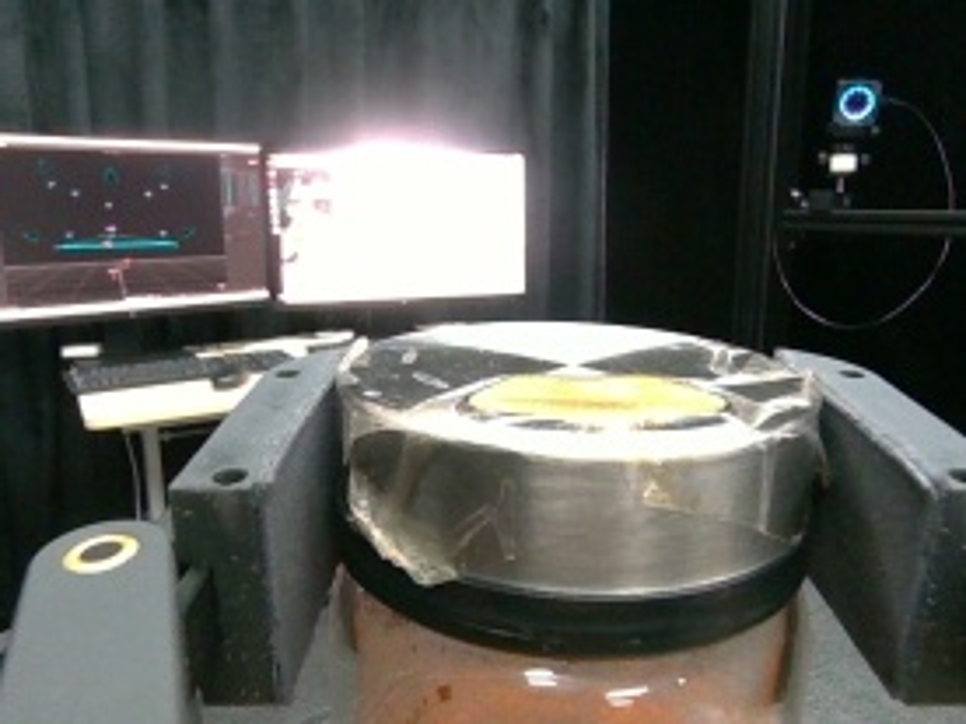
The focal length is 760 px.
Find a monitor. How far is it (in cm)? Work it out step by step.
Position in the image: (103, 229)
Edges: (97, 142), (107, 317)
Span in the image = sqrt((107 - 97)**2 + (317 - 142)**2) = 175 px
True span ~ 37.6 cm
Distance from the camera = focal length * true span / span in the image = 760 * 37.6 / 175 = 163.3 cm
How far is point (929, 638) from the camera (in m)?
0.07
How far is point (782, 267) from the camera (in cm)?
147.2
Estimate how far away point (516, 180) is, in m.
2.13
